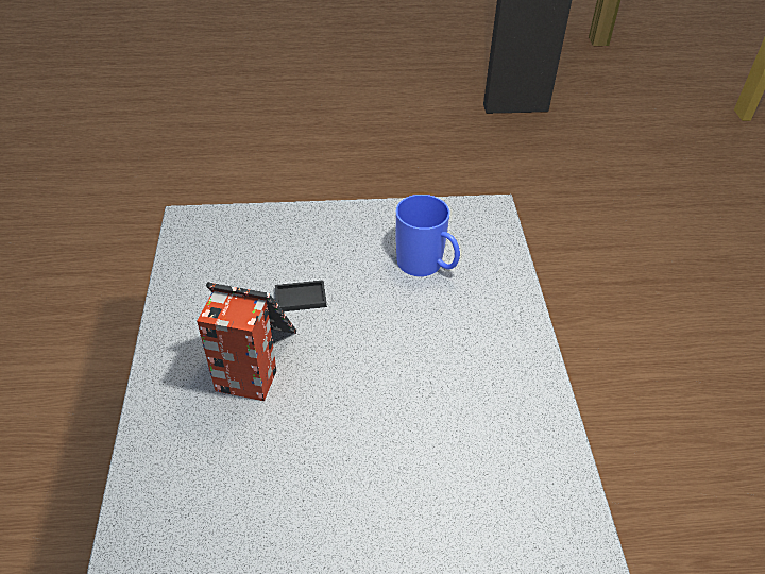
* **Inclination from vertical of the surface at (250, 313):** 90 degrees
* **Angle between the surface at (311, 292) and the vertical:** 90 degrees
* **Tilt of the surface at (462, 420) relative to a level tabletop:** 0 degrees
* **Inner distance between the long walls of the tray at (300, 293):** 4.8 cm
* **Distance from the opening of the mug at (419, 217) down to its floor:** 11.8 cm
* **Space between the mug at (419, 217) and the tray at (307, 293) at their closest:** 14.6 cm
